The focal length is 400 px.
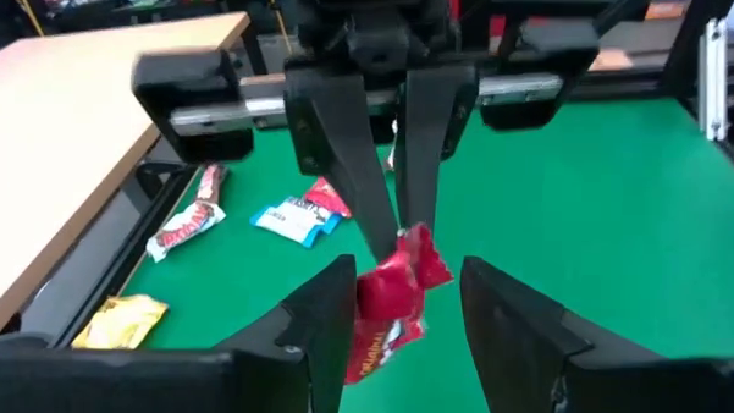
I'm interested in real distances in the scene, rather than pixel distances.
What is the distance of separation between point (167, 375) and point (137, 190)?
2.240 feet

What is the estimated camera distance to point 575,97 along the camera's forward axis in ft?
1.947

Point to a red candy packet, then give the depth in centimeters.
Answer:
(385, 310), 10.9 centimeters

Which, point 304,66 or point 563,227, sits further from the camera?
point 563,227

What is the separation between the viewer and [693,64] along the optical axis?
0.541 metres

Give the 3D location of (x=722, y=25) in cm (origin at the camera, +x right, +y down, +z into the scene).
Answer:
(45.4, -23.2, 50.0)

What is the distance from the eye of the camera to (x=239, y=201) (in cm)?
53.9

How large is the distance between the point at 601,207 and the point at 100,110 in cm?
88.3

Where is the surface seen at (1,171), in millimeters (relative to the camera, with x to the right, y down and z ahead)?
(-612, -58, 660)

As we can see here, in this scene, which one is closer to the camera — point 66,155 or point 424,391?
point 424,391

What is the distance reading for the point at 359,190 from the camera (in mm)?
141

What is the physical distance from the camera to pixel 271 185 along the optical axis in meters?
0.554

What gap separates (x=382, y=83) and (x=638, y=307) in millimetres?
335

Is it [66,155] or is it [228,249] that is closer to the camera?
[228,249]

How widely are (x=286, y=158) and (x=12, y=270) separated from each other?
0.363 m

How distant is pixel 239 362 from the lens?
0.125 feet

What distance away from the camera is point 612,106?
22.74 inches

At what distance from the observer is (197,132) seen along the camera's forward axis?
16.8cm
